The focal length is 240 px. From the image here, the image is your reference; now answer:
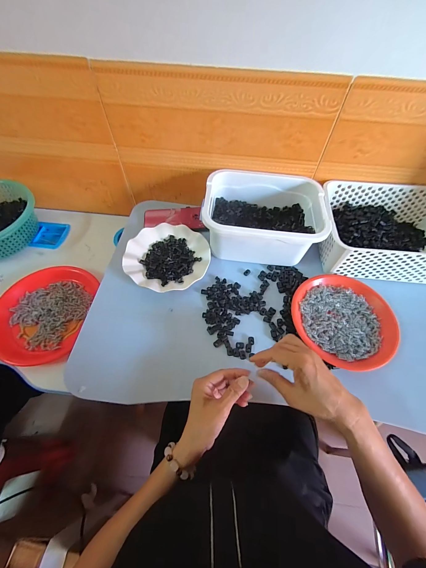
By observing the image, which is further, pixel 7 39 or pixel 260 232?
pixel 7 39

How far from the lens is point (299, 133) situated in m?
0.471

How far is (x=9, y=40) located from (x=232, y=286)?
1.284 m

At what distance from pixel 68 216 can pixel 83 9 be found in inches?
37.05

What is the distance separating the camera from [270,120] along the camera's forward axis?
1.505 feet

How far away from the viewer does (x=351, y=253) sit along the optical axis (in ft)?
1.507

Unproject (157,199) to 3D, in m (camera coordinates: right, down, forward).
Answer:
(-0.149, -0.226, 0.644)

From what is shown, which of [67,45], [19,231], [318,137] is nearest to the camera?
[318,137]

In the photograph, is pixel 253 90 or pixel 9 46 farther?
pixel 9 46

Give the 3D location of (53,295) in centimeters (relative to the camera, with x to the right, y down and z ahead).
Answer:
(-36.4, 2.6, 54.8)

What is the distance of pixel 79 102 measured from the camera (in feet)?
1.518

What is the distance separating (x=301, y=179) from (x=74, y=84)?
1.567 ft

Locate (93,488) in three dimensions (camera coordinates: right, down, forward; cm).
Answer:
(-37.1, 63.3, 74.2)

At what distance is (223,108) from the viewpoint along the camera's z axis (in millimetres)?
451

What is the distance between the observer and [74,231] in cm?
67.0

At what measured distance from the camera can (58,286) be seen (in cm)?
56.3

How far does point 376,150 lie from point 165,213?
477 mm

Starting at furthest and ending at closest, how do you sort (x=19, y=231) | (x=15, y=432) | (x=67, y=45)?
(x=67, y=45) → (x=15, y=432) → (x=19, y=231)

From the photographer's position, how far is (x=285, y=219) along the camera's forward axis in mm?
575

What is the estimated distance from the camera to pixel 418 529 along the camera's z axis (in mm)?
278

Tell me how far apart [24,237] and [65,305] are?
0.225m

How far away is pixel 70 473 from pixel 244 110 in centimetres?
118.8

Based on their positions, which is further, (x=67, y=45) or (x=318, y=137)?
(x=67, y=45)
